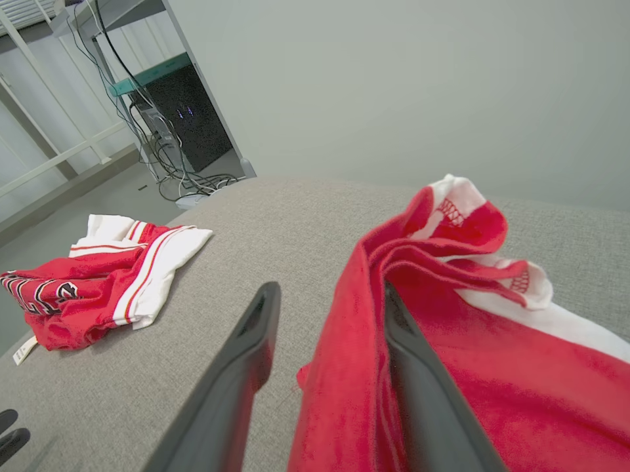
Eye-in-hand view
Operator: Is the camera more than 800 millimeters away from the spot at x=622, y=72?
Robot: Nope
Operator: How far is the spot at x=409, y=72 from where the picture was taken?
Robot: 541 millimeters
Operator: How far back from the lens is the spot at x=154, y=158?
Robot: 1656 millimeters
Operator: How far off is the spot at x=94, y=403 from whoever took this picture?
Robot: 244 millimeters
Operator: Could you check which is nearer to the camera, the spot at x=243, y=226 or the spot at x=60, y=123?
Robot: The spot at x=243, y=226
